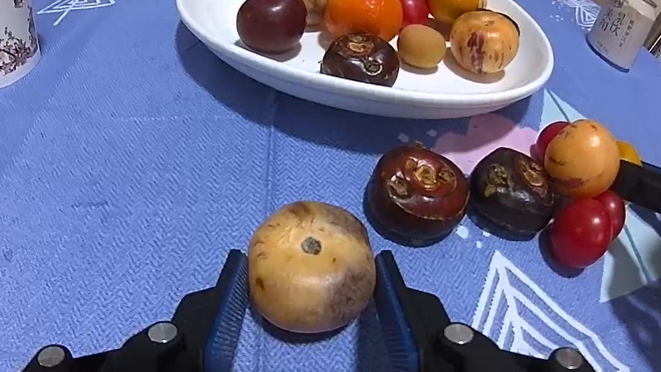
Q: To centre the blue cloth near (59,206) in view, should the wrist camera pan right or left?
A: left
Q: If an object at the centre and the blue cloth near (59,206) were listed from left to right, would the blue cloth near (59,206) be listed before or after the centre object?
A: before
